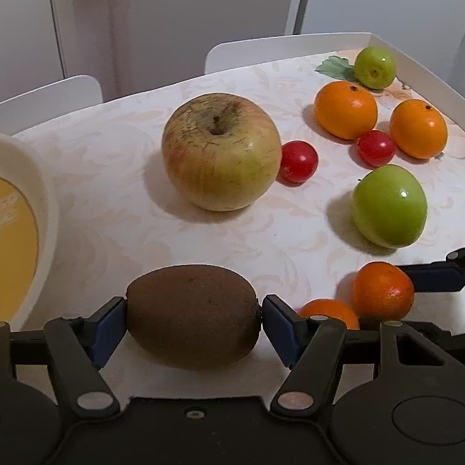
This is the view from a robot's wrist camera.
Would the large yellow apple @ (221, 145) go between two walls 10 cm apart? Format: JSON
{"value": true}
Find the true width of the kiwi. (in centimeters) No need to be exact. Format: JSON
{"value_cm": 6}
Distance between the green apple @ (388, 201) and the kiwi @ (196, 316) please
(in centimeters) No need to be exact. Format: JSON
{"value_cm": 13}
